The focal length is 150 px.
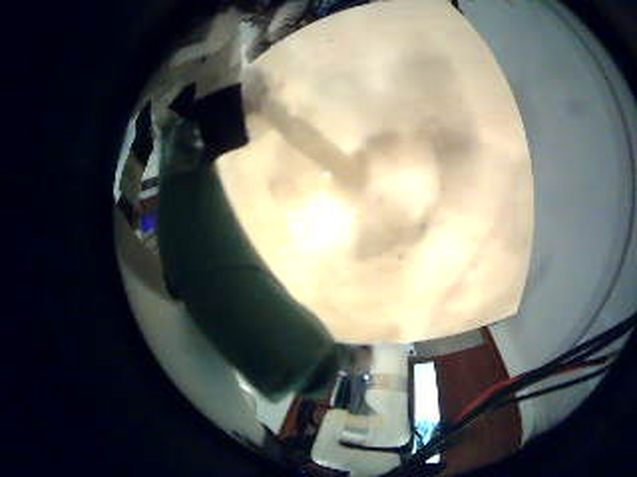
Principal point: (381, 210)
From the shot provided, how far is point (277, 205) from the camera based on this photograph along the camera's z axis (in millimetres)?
258

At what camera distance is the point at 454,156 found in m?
0.203

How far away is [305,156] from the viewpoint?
233 millimetres

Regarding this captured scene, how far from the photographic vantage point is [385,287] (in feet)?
0.849

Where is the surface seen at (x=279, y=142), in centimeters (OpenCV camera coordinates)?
(-19.7, -13.0, 23.4)

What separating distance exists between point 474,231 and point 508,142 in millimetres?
162

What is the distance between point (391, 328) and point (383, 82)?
0.484m

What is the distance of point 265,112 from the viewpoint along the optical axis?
0.226 metres

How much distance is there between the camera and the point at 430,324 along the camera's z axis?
267 millimetres

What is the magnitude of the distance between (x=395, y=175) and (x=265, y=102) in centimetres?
32.8

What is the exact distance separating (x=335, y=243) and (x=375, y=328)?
0.745 ft

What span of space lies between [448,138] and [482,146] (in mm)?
57

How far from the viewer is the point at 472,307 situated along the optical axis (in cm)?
24.7

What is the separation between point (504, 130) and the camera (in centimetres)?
18.2

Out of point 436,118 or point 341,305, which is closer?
point 436,118

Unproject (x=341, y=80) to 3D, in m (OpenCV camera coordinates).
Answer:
(-0.071, -0.225, 0.201)

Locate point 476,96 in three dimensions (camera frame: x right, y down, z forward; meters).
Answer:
(0.153, -0.185, 0.178)

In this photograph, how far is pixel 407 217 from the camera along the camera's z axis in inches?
9.04

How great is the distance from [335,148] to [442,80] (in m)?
0.210

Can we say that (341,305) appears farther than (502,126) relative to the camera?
Yes
